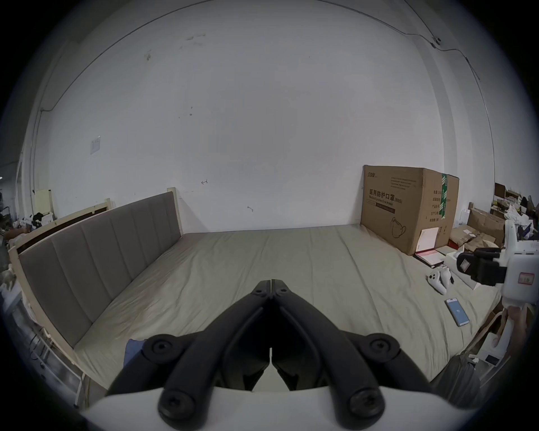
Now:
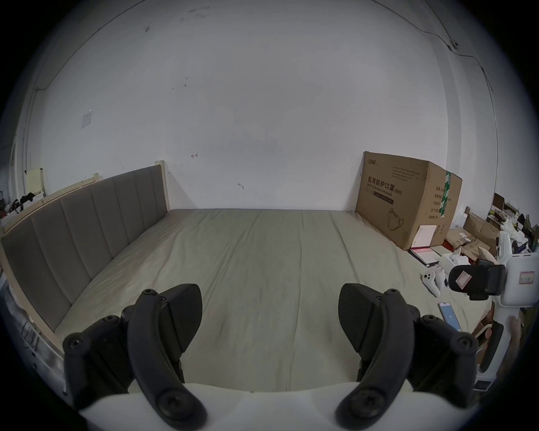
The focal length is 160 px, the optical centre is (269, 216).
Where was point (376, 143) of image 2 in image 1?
[374, 156]
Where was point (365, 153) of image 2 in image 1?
[365, 167]
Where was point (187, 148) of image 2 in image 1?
[197, 174]
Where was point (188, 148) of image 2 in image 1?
[198, 175]
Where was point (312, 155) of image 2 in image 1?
[315, 174]
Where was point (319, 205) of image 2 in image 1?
[325, 221]
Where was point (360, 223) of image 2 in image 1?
[365, 235]
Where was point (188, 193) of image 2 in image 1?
[200, 218]
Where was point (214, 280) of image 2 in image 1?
[233, 297]
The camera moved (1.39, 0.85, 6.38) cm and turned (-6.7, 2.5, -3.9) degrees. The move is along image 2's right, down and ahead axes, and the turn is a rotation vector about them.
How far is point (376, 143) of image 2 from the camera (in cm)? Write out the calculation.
Match in image 1: (374, 156)
Lens distortion: too large to triangulate
Depth ≈ 101.2 cm
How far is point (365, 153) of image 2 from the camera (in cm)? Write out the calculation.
Match in image 1: (365, 167)
Lens distortion: too large to triangulate
Depth ≈ 103.0 cm
